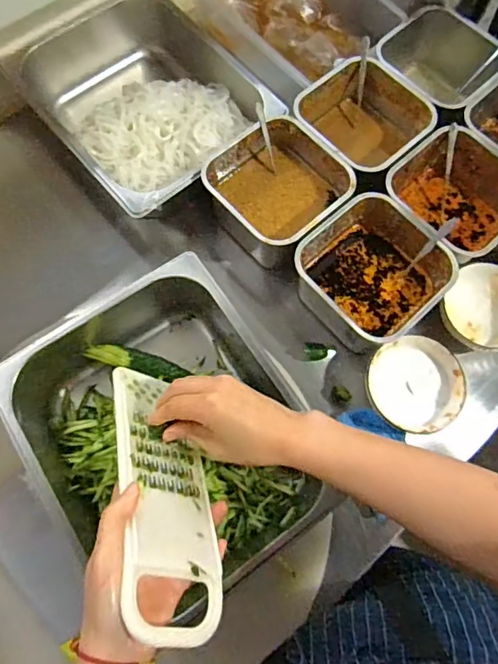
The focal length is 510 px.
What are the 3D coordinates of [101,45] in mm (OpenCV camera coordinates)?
(-243, -477, 802)

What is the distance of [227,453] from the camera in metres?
0.441

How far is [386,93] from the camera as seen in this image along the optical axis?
693mm

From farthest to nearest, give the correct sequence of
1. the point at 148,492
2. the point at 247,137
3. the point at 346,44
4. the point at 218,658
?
1. the point at 346,44
2. the point at 247,137
3. the point at 218,658
4. the point at 148,492

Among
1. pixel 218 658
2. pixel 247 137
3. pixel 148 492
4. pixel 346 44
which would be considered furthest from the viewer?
pixel 346 44

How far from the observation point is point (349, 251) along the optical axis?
2.156ft

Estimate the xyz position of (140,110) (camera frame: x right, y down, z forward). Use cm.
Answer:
(-15.2, -31.6, 69.3)

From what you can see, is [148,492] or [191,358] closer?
[148,492]

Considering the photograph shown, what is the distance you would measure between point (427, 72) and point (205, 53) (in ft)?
1.212

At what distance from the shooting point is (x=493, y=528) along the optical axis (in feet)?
1.182

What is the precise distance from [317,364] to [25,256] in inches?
18.36

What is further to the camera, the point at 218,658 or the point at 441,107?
the point at 441,107

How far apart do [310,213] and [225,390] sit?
327 millimetres

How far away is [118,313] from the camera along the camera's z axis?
2.067 feet

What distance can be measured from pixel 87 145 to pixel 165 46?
237 mm

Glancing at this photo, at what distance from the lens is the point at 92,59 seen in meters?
0.792

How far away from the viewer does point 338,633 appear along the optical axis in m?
0.486

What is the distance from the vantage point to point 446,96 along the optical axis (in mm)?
784

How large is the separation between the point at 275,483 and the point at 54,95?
629 mm

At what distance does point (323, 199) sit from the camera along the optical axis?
2.185ft

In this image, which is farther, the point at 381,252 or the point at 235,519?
the point at 381,252

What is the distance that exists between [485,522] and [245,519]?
0.287 m

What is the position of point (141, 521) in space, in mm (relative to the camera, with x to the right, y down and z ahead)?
(-82, 142, 412)
